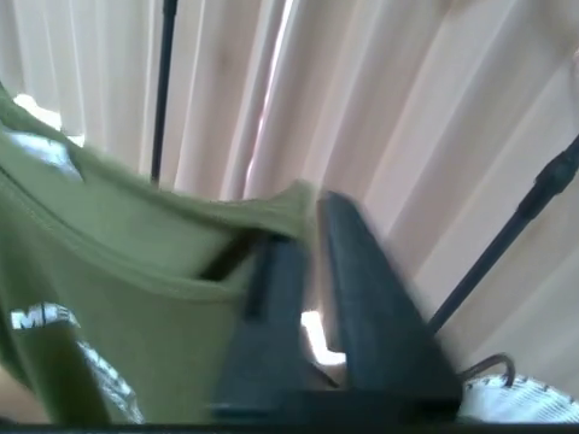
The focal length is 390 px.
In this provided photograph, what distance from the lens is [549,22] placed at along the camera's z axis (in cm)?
58.6

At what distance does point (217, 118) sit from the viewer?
1043mm

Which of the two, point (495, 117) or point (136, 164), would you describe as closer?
point (495, 117)

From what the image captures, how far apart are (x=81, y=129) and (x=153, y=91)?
46.4 centimetres

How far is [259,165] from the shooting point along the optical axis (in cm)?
99.5

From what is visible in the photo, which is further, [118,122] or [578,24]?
[118,122]

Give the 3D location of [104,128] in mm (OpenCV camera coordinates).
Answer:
(-641, -307, 1337)

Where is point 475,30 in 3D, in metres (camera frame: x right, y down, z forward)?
(0.293, -0.293, 0.609)

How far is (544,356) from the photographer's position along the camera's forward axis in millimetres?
788

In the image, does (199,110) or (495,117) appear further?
(199,110)

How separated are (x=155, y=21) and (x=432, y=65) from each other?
69.8 centimetres

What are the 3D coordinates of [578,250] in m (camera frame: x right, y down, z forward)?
(0.504, 0.058, 0.676)

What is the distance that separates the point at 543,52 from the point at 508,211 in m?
0.272

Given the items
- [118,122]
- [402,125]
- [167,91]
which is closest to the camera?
[402,125]

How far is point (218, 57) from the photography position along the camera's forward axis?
0.956 m

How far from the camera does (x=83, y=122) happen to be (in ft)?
4.422

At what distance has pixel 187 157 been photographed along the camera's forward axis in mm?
1147

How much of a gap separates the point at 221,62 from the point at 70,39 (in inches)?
22.91

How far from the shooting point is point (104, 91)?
4.122 ft

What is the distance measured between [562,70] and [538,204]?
0.236 meters

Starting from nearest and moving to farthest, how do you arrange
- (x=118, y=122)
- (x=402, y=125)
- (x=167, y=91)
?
(x=402, y=125) → (x=167, y=91) → (x=118, y=122)

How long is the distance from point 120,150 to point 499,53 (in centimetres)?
115.8

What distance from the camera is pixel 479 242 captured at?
2.532 ft
